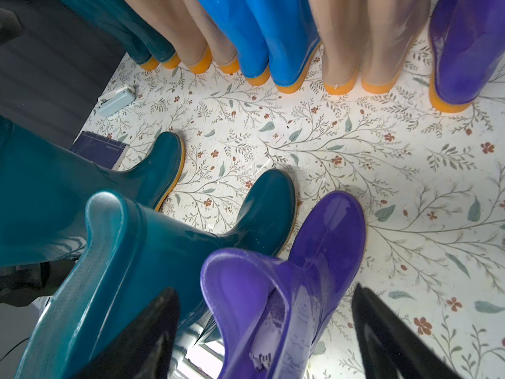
The side-to-side move that centers the gripper on the back purple boot at <492, 3> is 21.2 centimetres right.
Projected onto the approach axis, the distance from the fingertips to the back purple boot at <492, 3> comes to 20.2 centimetres.
In the camera picture, the jaws need to travel toward the back purple boot at <492, 3> by going up.
